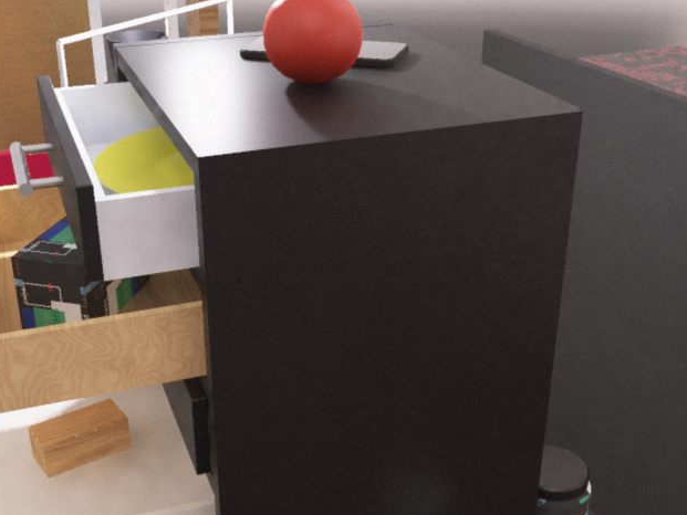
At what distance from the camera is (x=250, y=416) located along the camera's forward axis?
731mm

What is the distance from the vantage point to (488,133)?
2.317 ft

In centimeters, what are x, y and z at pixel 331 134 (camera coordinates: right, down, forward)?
(-0.9, -8.8, 67.5)

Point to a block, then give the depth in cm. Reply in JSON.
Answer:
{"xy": [79, 437], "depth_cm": 91.1}

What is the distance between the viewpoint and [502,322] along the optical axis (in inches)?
30.90

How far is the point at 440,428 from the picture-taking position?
807 millimetres

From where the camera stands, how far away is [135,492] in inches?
35.00

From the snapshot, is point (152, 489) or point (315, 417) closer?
point (315, 417)

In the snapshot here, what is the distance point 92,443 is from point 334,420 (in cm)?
29.4

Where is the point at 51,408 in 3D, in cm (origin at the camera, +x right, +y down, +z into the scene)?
(-31.7, 16.4, 101.4)

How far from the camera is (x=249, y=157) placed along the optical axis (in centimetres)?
64.4

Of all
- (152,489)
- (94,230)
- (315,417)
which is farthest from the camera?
(152,489)

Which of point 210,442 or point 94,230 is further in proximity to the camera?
point 210,442

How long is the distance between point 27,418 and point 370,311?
1.522ft

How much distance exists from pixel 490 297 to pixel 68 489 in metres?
0.443

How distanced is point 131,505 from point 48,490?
8.6 centimetres

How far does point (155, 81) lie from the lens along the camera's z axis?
0.813 m

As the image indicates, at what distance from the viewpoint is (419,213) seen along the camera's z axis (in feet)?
2.338
